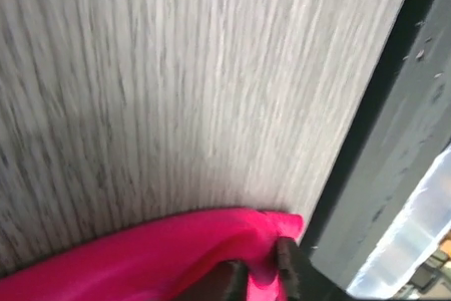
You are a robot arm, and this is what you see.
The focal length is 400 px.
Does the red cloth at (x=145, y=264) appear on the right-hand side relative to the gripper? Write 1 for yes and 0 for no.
0
